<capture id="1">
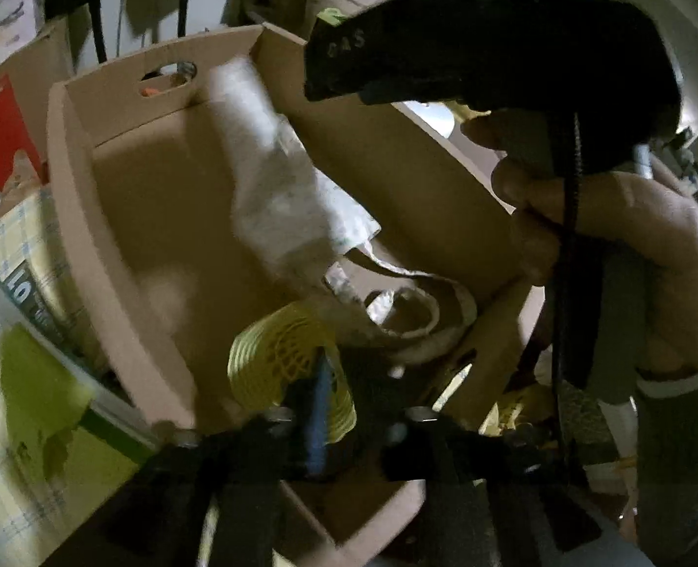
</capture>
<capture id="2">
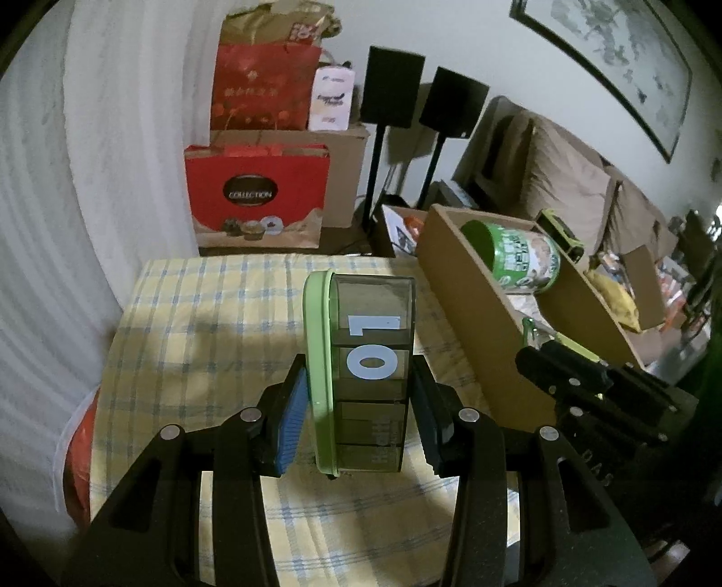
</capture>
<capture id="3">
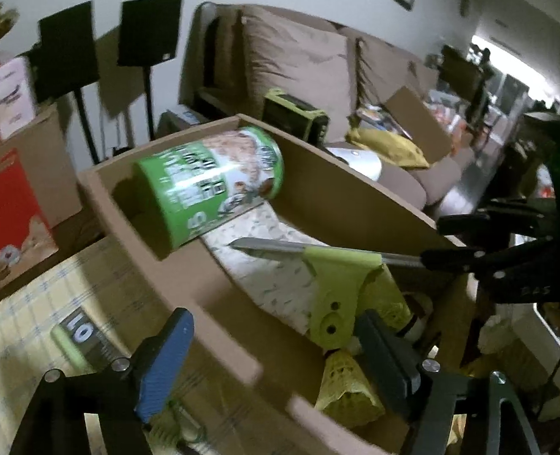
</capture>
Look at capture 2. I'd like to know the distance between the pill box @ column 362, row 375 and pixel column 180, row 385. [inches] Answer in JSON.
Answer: {"answer_in": 8.5}
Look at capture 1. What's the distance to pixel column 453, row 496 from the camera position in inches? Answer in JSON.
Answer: {"answer_in": 2.2}
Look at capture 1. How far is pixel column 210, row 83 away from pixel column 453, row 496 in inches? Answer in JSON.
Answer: {"answer_in": 14.6}
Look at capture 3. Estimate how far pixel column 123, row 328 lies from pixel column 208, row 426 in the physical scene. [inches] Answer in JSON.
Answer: {"answer_in": 4.7}
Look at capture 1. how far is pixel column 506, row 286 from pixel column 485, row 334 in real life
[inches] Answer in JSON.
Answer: {"answer_in": 2.3}
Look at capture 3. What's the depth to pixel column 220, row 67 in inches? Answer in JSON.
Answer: {"answer_in": 31.1}
